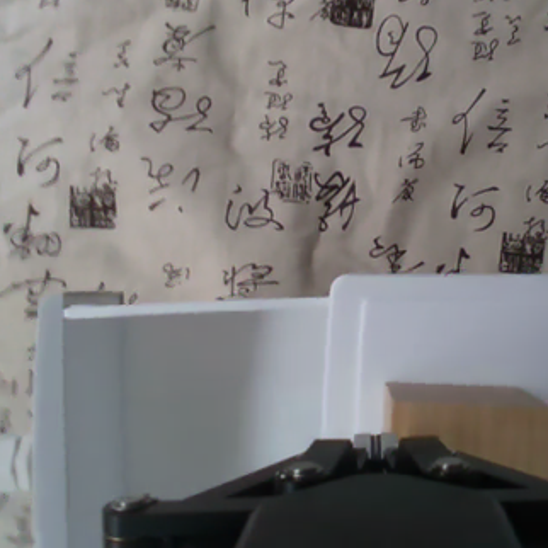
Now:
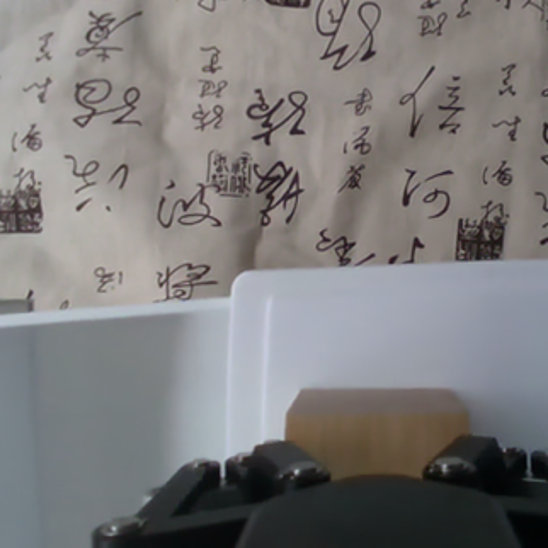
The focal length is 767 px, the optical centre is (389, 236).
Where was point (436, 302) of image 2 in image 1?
[514, 308]
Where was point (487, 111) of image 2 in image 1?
[533, 133]
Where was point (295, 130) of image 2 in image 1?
[353, 143]
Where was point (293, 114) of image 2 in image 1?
[352, 128]
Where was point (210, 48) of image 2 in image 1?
[277, 62]
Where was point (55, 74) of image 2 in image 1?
[133, 80]
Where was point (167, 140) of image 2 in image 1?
[235, 147]
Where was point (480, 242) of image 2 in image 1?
[522, 255]
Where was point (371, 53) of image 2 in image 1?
[427, 74]
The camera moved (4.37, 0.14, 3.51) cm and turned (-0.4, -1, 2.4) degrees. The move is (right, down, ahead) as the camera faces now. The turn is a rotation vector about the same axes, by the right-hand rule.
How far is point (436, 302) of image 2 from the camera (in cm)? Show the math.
Match in image 1: (514, 308)
Lens distortion: small
With the camera's turn undone = (514, 308) rotated by (0.4, 1, -2.4) degrees = (531, 297)
Parallax in x = 531 - 436 = 95 px
Pixels from centre = 531 - 389 = 142 px
Depth = (focal length · move right - pixels from centre · move ahead) / parallax = (767 · 4.37 - 142 · 3.51) / 95 = (3351.79 - 498.42) / 95 = 2853.37 / 95 = 30.0 cm
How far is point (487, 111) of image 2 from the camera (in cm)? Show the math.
Match in image 1: (533, 133)
Lens distortion: small
With the camera's turn undone = (533, 133) rotated by (0.4, 1, -2.4) degrees = (542, 121)
Parallax in x = 542 - 487 = 55 px
Pixels from centre = 542 - 389 = 153 px
Depth = (focal length · move right - pixels from centre · move ahead) / parallax = (767 · 4.37 - 153 · 3.51) / 55 = (3351.79 - 537.03) / 55 = 2814.76 / 55 = 51.2 cm
